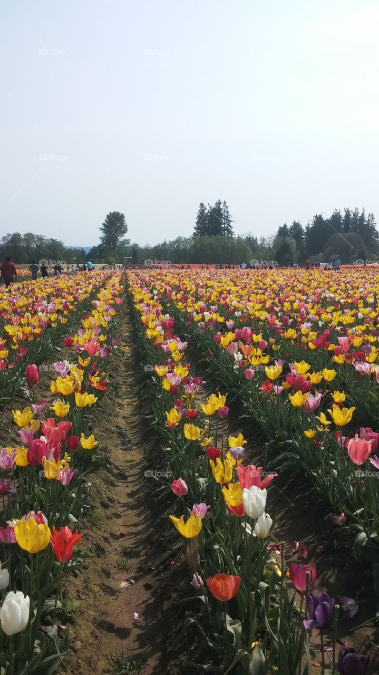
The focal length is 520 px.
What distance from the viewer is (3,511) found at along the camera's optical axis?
10.5ft

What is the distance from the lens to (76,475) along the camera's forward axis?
4031 millimetres

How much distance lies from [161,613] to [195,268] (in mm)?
47594

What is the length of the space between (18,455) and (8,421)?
3399mm

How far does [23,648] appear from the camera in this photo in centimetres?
224

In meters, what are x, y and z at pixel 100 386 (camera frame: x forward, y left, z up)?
(5.11, 0.87, -0.48)

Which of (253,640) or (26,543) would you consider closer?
(26,543)

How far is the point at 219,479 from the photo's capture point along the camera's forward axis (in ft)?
9.06

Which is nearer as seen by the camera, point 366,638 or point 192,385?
point 366,638

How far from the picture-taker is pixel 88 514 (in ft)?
13.8

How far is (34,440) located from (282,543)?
167cm

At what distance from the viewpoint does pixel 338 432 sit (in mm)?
3807

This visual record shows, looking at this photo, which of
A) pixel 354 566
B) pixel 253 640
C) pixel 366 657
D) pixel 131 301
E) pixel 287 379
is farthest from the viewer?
pixel 131 301

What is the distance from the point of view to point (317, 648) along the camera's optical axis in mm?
2797

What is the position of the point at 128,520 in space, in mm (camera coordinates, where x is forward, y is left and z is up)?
(4504, 525, -1585)

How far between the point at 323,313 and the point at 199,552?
6978 millimetres

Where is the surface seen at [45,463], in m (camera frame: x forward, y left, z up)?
(2.92, 0.81, -0.70)

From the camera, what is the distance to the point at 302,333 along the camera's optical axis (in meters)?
7.33

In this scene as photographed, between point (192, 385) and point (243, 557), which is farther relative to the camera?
point (192, 385)

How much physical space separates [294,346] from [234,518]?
550 cm

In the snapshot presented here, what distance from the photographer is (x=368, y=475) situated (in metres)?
3.44

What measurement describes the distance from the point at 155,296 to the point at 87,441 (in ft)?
39.7

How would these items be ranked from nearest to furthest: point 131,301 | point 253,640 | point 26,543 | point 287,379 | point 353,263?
point 26,543 → point 253,640 → point 287,379 → point 131,301 → point 353,263
